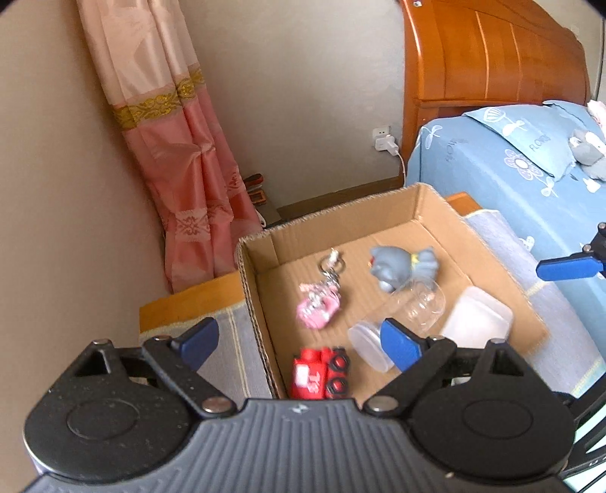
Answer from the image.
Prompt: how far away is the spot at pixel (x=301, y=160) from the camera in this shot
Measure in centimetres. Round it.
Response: 106 centimetres

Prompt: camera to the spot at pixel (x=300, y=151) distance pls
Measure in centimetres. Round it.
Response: 103 centimetres

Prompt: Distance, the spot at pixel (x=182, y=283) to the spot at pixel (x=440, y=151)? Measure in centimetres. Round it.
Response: 88 centimetres

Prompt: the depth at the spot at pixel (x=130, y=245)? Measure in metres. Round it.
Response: 0.50 metres

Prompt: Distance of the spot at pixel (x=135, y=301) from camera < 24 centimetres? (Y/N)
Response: N

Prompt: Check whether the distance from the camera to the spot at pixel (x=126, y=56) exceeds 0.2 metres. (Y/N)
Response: Y

